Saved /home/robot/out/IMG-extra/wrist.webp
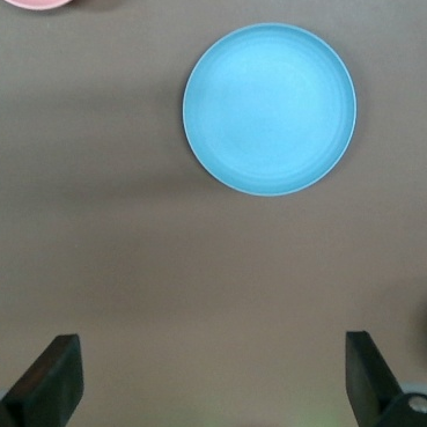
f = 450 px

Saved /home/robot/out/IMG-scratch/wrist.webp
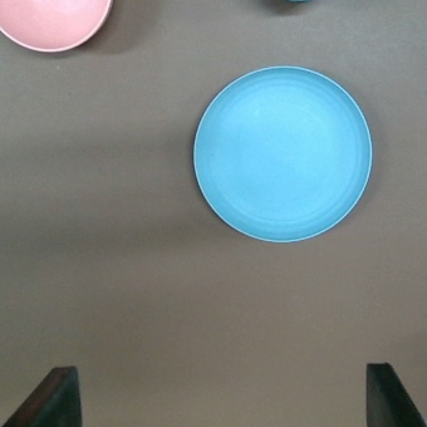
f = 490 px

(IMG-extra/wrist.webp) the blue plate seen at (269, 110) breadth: 20.2 cm.
